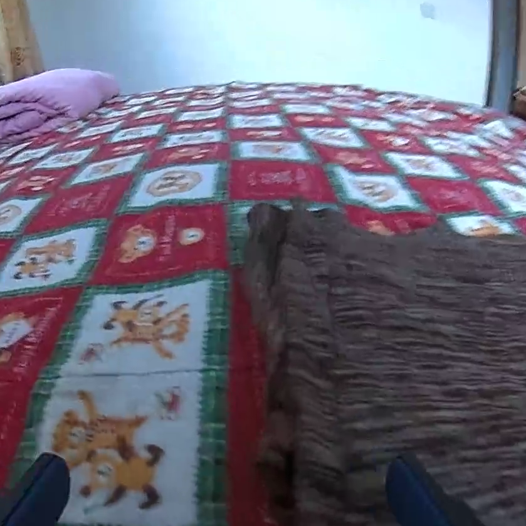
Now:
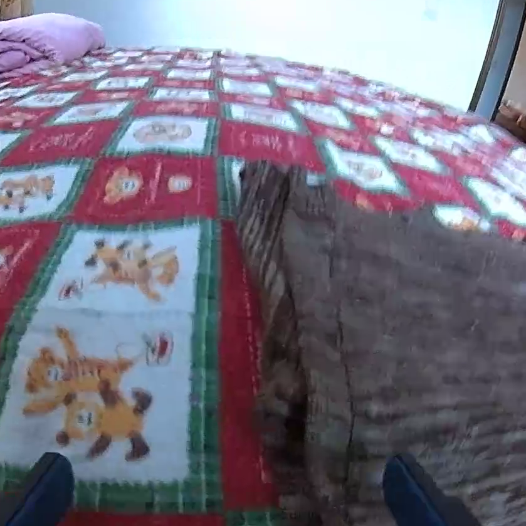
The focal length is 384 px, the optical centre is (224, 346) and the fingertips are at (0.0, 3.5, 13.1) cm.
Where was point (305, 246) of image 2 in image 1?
[301, 277]
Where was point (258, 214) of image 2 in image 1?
[264, 258]
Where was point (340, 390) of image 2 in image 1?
[329, 413]
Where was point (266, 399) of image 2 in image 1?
[268, 446]
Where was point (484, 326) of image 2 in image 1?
[497, 334]
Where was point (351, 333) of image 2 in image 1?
[344, 357]
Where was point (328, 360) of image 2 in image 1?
[318, 387]
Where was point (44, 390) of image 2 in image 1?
[69, 450]
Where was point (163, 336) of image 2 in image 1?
[174, 392]
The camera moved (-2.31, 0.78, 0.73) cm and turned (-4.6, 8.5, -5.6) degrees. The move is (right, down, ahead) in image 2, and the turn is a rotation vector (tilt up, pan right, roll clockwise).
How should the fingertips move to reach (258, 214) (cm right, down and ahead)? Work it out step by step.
Same point in image 1: (264, 258)
Lens distortion: small
With the camera's turn undone = (264, 258) rotated by (4.6, -8.5, 5.6) degrees = (217, 227)
Disparity in x = 217 - 258 = -41 px
Pixels from centre = 217 - 224 = -7 px
Depth = (focal length * move right - pixels from centre * move ahead) / disparity = (384 * (-2.31) - (-7) * 0.73) / (-41) = (-887.04 - (-5.11)) / (-41) = -881.93 / (-41) = 21.5 cm
Right of the camera ≈ 2.0 cm
Down from the camera ≈ -7.8 cm
From the fingertips = (right, down, depth) - fingertips = (2.0, -7.8, 21.5) - (0.0, 3.5, 13.1) = (2.0, -11.3, 8.4) cm
Between the fingers? no
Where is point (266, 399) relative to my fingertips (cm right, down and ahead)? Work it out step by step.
Same point in image 1: (268, 446)
Lens distortion: small
With the camera's turn undone = (268, 446) rotated by (4.6, -8.5, 5.6) degrees = (202, 414)
Disparity in x = 202 - 266 = -64 px
Pixels from centre = 202 - 224 = -22 px
Depth = (focal length * move right - pixels from centre * move ahead) / disparity = (384 * (-2.31) - (-22) * 0.73) / (-64) = (-887.04 - (-16.06)) / (-64) = -870.98 / (-64) = 13.6 cm
Right of the camera = (x - centre x) * depth / focal length = (266 - 224) * 13.6 / 384 = 1.5 cm
Down from the camera = (y - centre y) * depth / focal length = (399 - 346) * 13.6 / 384 = 1.9 cm
From the fingertips = (right, down, depth) - fingertips = (1.5, 1.9, 13.6) - (0.0, 3.5, 13.1) = (1.5, -1.6, 0.5) cm
Between the fingers? maybe
